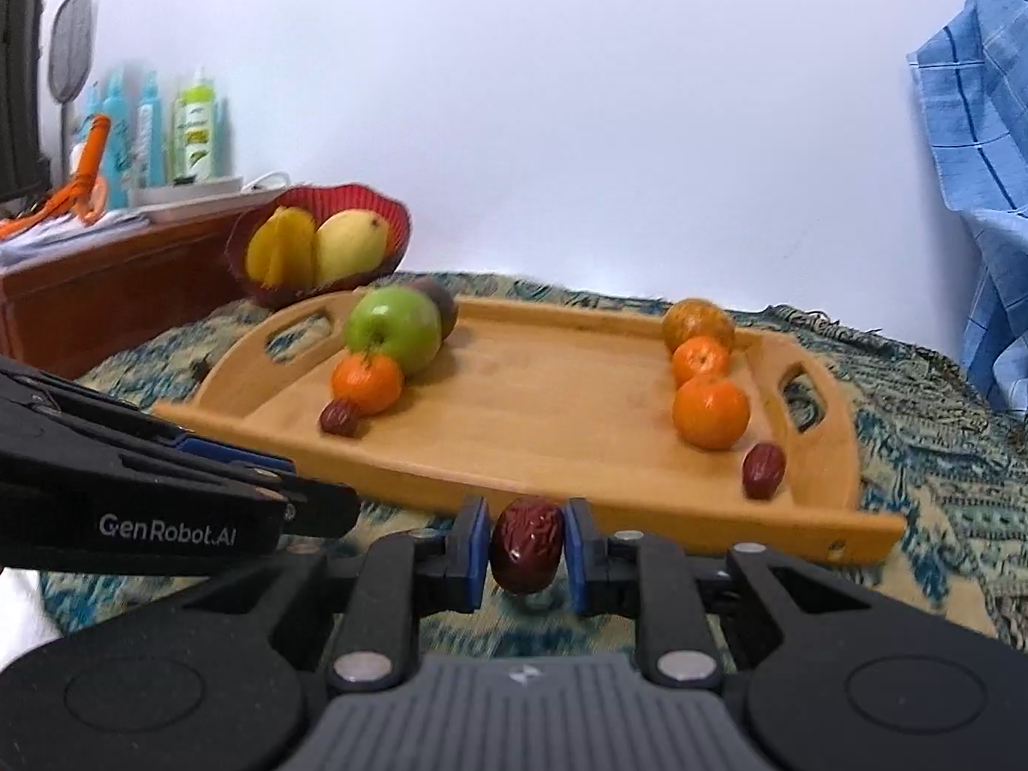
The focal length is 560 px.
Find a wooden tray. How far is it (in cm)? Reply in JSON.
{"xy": [552, 401], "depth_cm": 32.5}
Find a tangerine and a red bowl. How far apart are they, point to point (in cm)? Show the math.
Tangerine: at (709, 411), depth ≈ 26.7 cm
Red bowl: at (304, 192), depth ≈ 64.8 cm
Difference across the image ≈ 45.6 cm
Depth difference = 64.8 - 26.7 = 38.1 cm
Distance = √(difference across the image² + depth difference²) = √(45.6² + 38.1²) = 59.4 cm
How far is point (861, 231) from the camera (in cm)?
61.5
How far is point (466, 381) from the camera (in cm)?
34.8
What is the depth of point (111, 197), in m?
0.540
